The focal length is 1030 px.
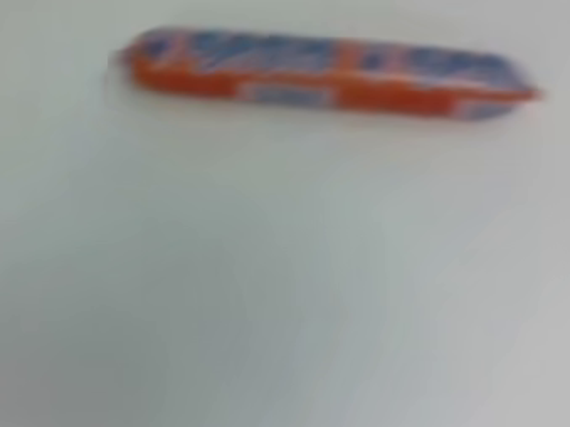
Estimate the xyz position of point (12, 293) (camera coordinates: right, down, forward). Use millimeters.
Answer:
(-103, 30, 386)

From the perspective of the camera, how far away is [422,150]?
1.385ft

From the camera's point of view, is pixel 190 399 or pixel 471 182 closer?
pixel 190 399

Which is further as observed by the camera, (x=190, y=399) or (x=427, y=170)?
(x=427, y=170)

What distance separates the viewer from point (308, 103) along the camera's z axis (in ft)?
1.378

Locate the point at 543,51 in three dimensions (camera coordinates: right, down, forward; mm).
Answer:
(110, -69, 447)

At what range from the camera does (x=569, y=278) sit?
398 mm

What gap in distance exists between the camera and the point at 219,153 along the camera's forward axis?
1.371ft

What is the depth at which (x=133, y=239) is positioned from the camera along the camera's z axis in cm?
39.9

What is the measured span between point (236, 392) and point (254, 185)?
8.6cm

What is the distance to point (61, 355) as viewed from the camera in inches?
14.78

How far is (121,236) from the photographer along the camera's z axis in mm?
399

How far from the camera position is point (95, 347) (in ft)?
1.238

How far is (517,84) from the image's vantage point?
412mm

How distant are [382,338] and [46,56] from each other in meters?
0.187

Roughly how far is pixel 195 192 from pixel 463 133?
4.42 inches

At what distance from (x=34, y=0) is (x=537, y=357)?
25.8cm

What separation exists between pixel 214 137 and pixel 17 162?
0.081 m

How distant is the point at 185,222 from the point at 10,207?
2.74 inches

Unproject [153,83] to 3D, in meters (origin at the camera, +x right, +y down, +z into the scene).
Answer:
(-0.053, -0.053, 0.417)
